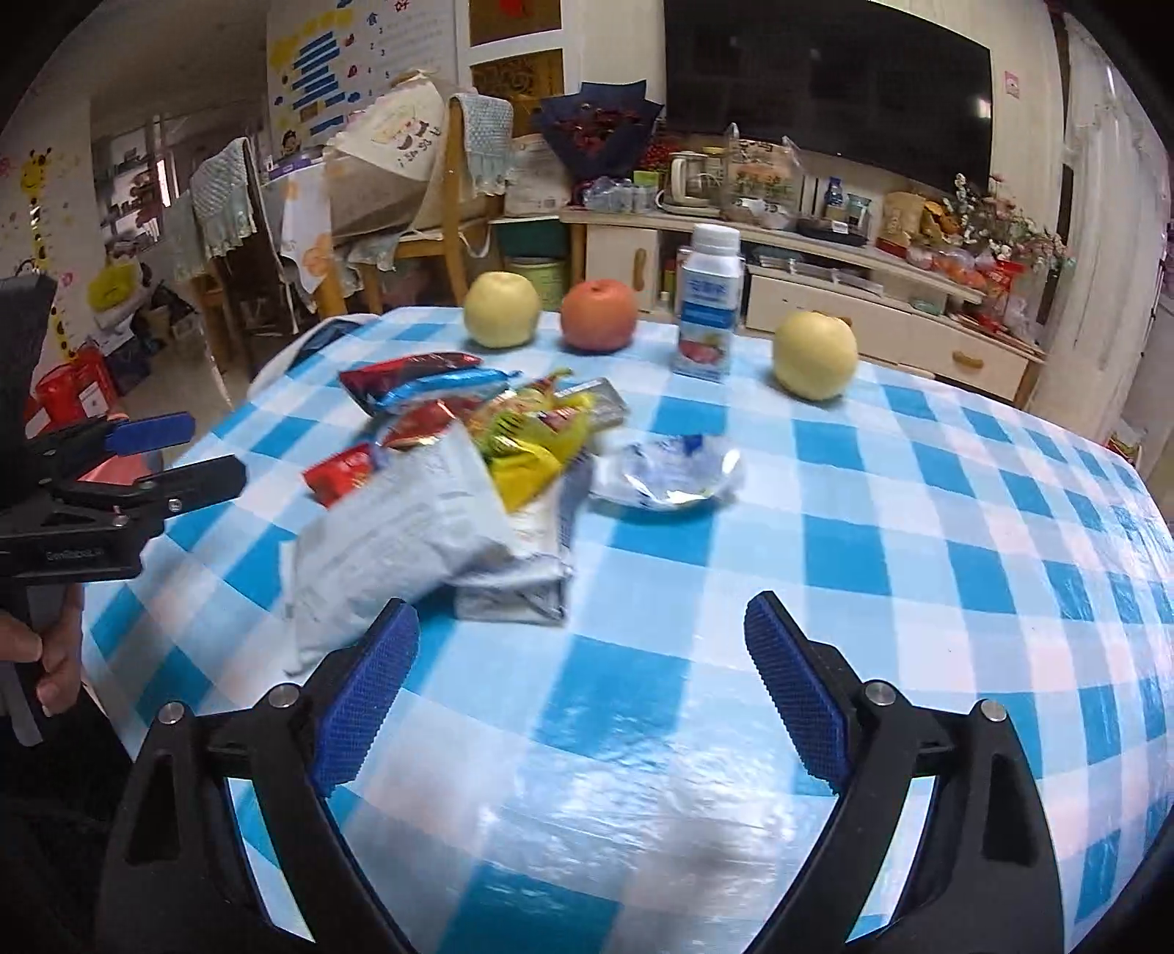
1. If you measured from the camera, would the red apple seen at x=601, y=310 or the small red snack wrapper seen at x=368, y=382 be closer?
The small red snack wrapper
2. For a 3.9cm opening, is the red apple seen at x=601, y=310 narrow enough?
No
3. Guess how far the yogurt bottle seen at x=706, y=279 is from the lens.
Roughly 32.9cm
